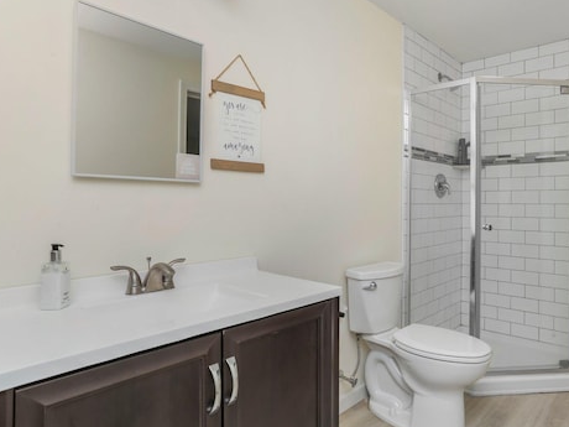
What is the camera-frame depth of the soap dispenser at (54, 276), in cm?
110.9
